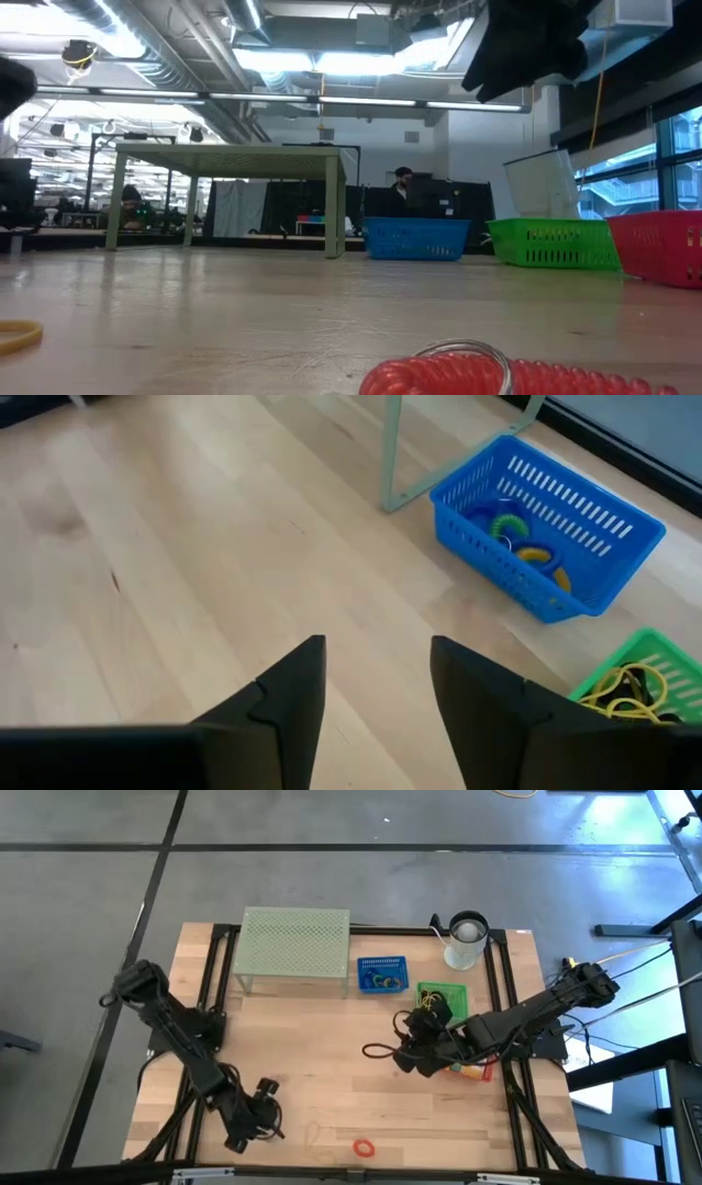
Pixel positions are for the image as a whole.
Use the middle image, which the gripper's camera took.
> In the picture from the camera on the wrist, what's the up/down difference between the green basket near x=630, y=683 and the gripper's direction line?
down: 81 mm
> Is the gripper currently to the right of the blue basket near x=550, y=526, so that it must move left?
no
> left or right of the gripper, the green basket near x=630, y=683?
right
